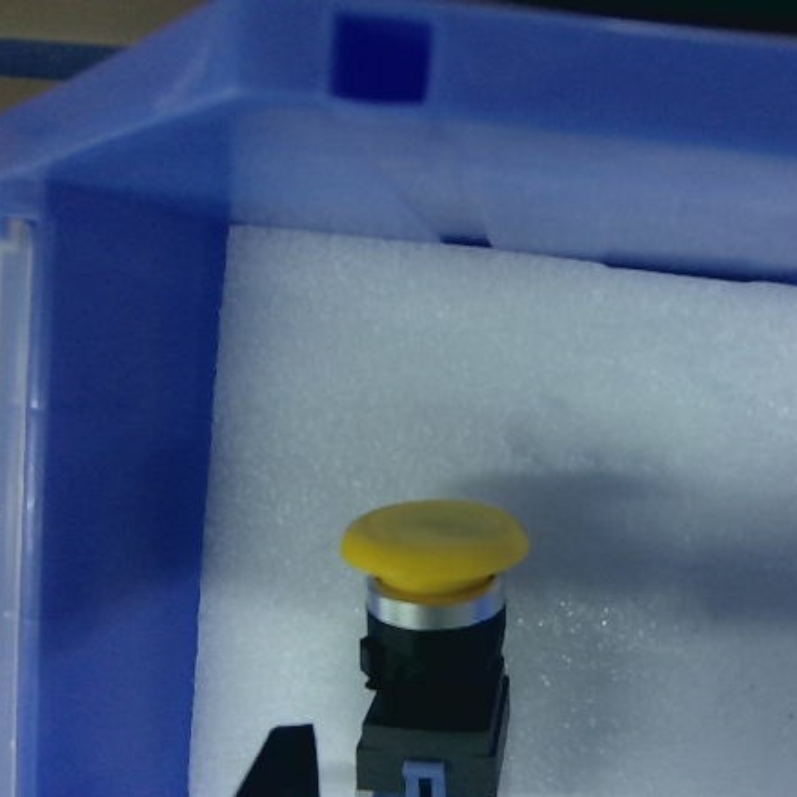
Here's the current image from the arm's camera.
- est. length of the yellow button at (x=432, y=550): 0.038 m.
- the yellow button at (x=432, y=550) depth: 0.169 m.
